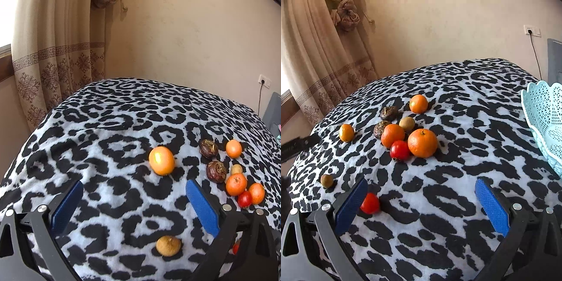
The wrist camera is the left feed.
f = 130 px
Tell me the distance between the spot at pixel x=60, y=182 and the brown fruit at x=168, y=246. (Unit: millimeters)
Roughly 165 mm

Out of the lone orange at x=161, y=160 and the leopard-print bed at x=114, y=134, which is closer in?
The lone orange

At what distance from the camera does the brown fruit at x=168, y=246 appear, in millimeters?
Roughly 106 mm

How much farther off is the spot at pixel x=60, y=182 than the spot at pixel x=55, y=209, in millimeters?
Roughly 99 mm

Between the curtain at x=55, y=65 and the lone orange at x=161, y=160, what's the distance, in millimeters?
Roughly 593 mm

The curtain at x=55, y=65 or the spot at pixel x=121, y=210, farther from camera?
The curtain at x=55, y=65

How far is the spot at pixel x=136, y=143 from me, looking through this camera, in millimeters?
Roughly 237 mm

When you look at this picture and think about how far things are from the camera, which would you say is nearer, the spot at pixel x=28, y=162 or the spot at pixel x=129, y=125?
The spot at pixel x=28, y=162

